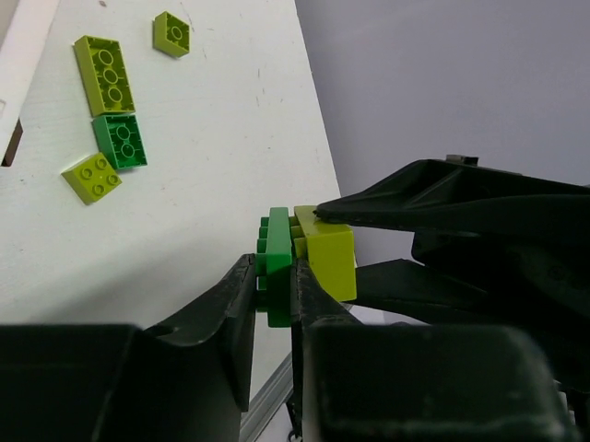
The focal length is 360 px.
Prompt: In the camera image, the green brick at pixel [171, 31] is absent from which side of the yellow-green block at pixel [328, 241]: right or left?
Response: right

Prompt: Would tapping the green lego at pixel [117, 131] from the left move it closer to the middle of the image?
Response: yes

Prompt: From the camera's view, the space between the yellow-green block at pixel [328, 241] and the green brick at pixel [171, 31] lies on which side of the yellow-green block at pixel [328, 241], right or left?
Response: left

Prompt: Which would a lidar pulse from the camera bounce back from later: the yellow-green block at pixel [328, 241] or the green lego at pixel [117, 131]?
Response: the green lego

